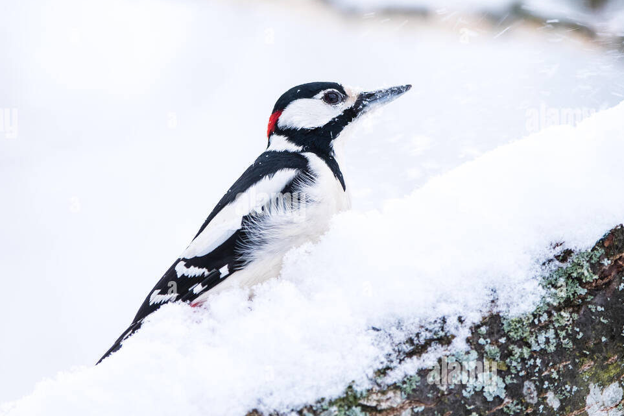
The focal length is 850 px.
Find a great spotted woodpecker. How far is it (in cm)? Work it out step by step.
Position in the image: (270, 198)
Opposite edges: (100, 361), (406, 85)
Span in the image = √((406 − 100)² + (361 − 85)²) = 412 px
Physical span ≈ 21.5 cm
Depth = focal length × physical span / span in the image = 850 × 21.5 / 412 = 44.4 cm
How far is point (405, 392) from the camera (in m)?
0.293
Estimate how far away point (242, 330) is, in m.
0.311
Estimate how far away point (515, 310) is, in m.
0.301
